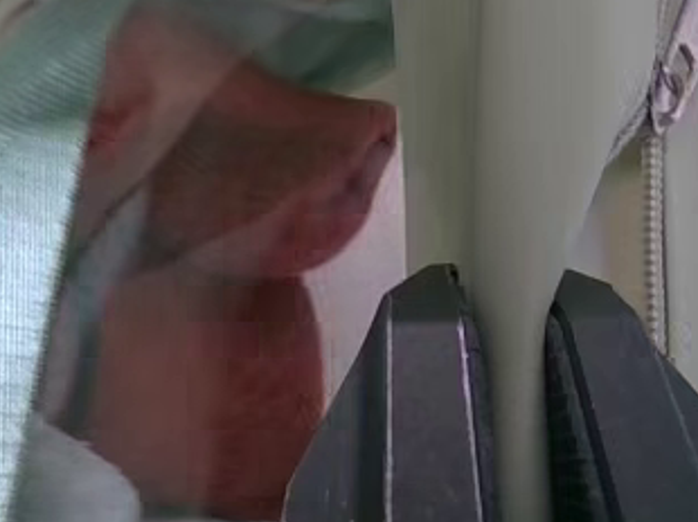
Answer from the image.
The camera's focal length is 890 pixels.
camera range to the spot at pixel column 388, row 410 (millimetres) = 65
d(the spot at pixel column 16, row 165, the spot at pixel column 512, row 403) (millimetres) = 91
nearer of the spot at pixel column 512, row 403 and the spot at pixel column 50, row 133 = spot at pixel column 512, row 403
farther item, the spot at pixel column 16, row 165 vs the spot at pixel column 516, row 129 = spot at pixel column 16, row 165
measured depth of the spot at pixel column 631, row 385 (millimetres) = 67
